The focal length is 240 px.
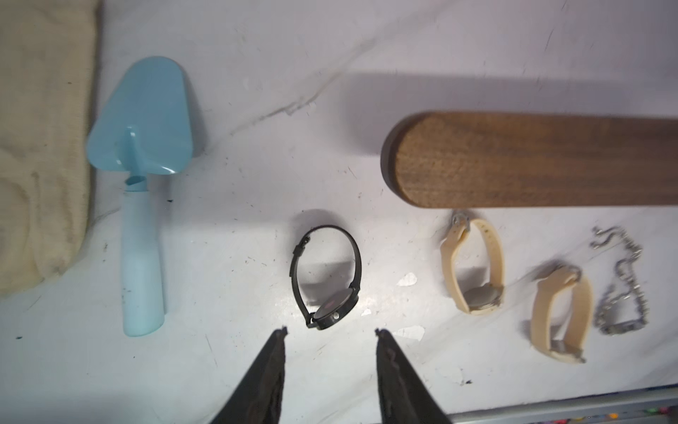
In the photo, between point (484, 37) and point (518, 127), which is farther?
point (484, 37)

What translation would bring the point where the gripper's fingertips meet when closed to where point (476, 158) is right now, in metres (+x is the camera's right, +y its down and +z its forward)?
(0.075, -0.076, 0.029)

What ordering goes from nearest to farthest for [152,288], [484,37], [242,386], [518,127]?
[242,386] < [518,127] < [152,288] < [484,37]

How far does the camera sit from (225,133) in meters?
0.193

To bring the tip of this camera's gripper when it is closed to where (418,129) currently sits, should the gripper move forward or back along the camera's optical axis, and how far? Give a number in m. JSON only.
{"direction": "forward", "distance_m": 0.023}

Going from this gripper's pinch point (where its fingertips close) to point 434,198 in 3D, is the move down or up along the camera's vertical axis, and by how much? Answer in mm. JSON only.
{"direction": "up", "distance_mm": 56}

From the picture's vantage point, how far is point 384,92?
0.663ft

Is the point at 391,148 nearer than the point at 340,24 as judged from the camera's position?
Yes

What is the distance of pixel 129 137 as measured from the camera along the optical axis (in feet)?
0.538

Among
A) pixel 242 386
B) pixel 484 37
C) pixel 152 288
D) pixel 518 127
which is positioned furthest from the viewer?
pixel 484 37

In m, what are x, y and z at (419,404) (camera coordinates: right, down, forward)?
(0.022, 0.047, 0.062)

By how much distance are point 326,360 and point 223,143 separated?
19.6 centimetres

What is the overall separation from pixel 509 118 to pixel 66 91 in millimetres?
298

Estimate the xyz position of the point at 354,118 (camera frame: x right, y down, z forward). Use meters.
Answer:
(0.017, -0.072, 0.201)

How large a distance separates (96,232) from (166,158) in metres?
0.090

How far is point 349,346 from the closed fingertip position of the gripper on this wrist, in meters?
0.135

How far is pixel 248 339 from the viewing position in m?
0.205

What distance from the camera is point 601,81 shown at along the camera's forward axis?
21.9 cm

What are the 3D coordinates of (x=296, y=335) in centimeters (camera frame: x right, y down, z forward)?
(-3.3, 10.3, 20.8)

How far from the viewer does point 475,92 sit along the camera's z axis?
209mm

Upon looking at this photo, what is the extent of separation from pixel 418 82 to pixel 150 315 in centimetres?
27.5

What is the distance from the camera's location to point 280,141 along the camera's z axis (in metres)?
0.197

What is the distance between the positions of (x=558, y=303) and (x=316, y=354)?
236 millimetres

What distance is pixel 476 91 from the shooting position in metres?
0.209

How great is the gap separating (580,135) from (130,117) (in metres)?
0.279

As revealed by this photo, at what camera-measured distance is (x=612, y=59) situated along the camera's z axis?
219 millimetres

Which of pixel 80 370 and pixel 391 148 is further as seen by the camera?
pixel 80 370
